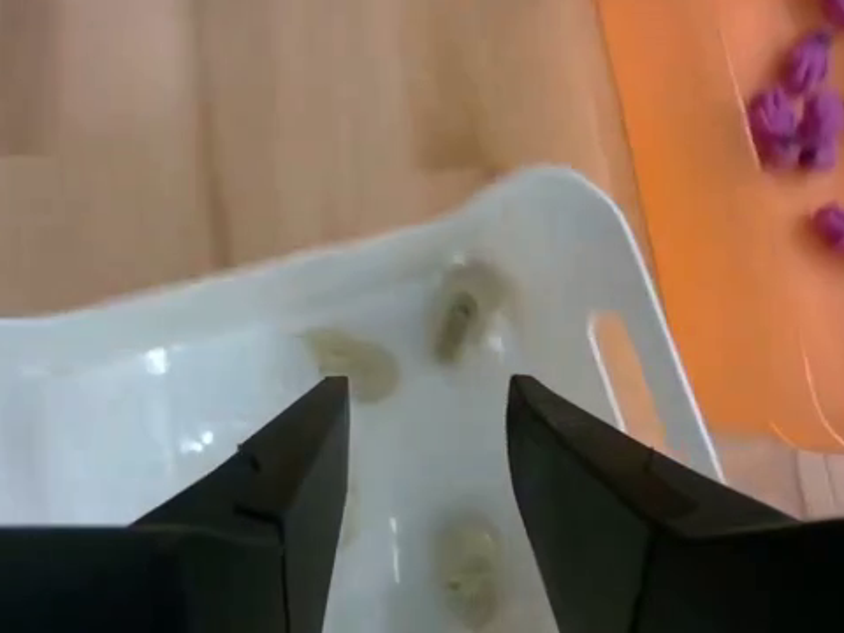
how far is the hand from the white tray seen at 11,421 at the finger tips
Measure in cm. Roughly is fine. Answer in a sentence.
It's 15 cm.

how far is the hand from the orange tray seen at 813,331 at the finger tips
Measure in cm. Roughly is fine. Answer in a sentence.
It's 22 cm.

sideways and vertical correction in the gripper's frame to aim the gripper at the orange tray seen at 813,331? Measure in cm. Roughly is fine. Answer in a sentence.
It's 17 cm to the right and 4 cm down.

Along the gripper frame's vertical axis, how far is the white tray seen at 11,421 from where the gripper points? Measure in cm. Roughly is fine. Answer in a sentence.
The up/down offset of the white tray seen at 11,421 from the tool axis, in the tool frame, is 4 cm down.

